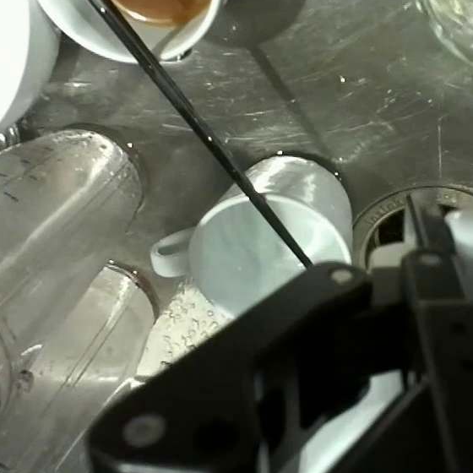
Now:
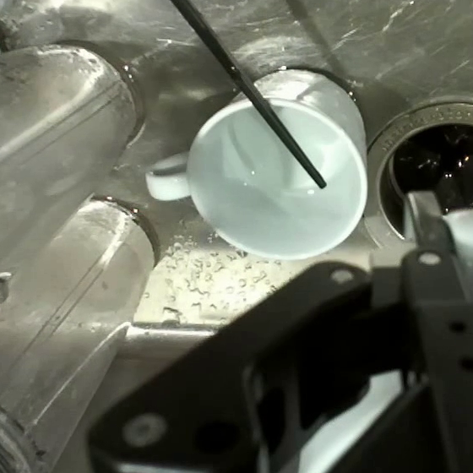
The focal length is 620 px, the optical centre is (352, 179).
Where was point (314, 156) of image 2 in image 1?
[302, 237]
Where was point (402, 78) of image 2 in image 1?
[385, 164]
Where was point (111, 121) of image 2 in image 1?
[120, 202]
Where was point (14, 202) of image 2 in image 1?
[37, 294]
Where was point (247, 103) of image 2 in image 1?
[242, 196]
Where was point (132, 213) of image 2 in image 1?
[133, 275]
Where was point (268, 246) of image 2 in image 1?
hidden
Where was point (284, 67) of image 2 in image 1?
[278, 152]
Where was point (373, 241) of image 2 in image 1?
hidden
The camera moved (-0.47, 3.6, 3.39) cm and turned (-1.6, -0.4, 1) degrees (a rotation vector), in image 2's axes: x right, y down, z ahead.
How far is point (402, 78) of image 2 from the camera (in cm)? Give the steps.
Same point in image 1: (385, 164)
Lens distortion: small
Corrected for the turn = (385, 164) rotated by (1.6, 0.4, -1) degrees = (389, 146)
Shift in y = 146 - 78 = 68 px
Pixels from centre = 146 - 179 = -33 px
Depth = (focal length * move down - pixels from centre * move ahead) / shift = (620 * 3.6 - (-33) * 3.39) / 68 = (2232 - (-111.87)) / 68 = 2343.87 / 68 = 34.5 cm
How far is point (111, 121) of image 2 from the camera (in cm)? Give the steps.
Same point in image 1: (120, 202)
Lens distortion: small
Corrected for the turn = (120, 202) rotated by (1.6, 0.4, -1) degrees = (125, 189)
Shift in y = 189 - 121 = 68 px
Pixels from centre = 189 - 179 = 10 px
Depth = (focal length * move down - pixels from centre * move ahead) / shift = (620 * 3.6 - 10 * 3.39) / 68 = (2232 - 33.9) / 68 = 2198.1 / 68 = 32.3 cm
